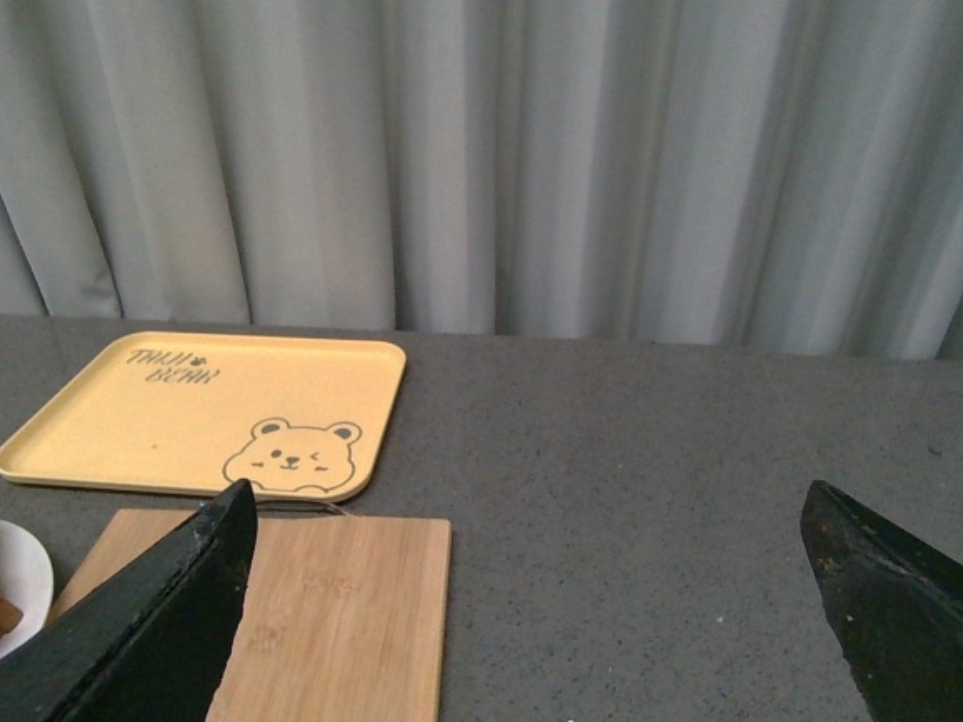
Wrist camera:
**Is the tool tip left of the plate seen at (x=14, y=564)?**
No.

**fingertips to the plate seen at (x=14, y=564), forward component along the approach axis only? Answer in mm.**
214 mm.

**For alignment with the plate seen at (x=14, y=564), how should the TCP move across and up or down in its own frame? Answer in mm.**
291 mm left, then 257 mm down.

